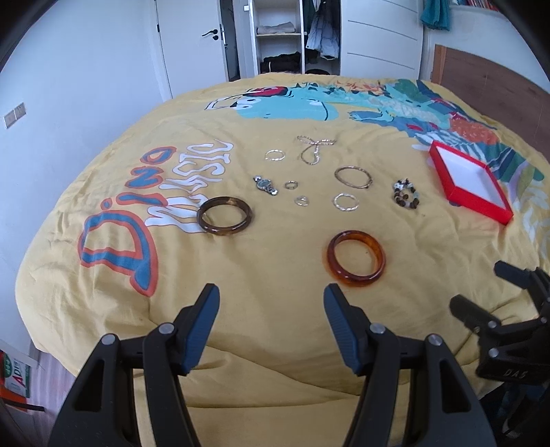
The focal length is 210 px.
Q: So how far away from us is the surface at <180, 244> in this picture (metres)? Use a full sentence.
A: In camera coordinates, the surface at <180, 244> has a depth of 0.253 metres.
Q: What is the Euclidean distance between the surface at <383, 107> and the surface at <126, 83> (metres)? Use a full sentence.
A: The distance separating the surface at <383, 107> and the surface at <126, 83> is roughly 2.084 metres.
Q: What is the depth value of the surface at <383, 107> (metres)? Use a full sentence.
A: The camera sees the surface at <383, 107> at a depth of 0.611 metres.
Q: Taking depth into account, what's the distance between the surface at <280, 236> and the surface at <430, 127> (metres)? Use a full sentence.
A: distance from the surface at <280, 236> to the surface at <430, 127> is roughly 0.707 metres
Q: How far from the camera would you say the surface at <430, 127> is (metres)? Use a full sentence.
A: Relative to the camera, the surface at <430, 127> sits at a depth of 0.516 metres.
